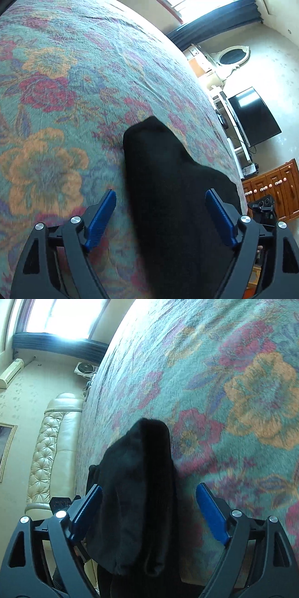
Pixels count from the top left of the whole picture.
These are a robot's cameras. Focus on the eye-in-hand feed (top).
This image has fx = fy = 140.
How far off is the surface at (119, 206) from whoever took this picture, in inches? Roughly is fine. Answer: 5
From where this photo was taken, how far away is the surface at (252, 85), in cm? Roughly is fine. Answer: 170
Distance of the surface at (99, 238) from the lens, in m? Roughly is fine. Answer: 0.08
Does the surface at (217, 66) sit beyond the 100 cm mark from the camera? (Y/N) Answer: Y
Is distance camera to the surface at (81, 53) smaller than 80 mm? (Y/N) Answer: N
